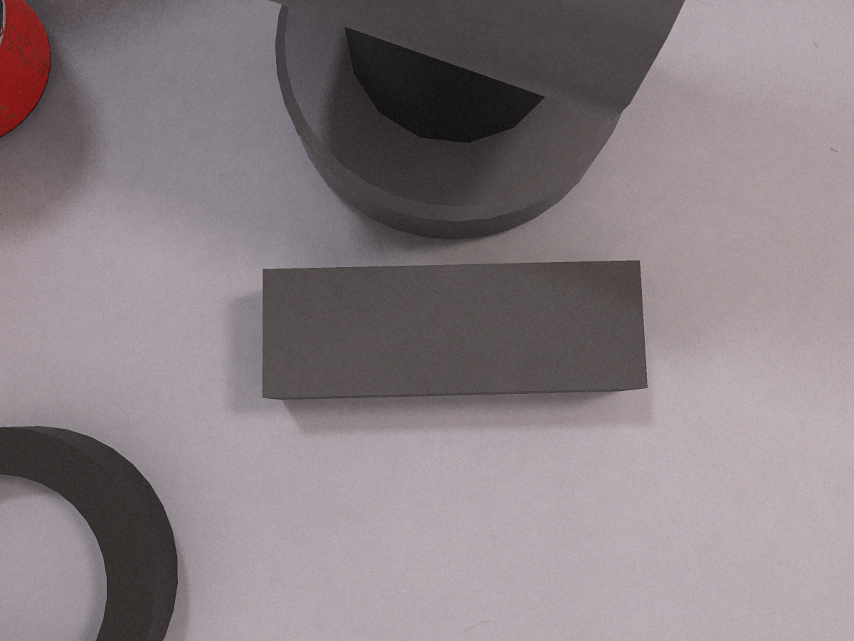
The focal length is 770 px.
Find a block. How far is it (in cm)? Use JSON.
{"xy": [452, 330], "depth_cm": 24.9}
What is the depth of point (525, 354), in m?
0.248
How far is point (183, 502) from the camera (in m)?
0.275
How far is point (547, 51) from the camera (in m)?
0.154
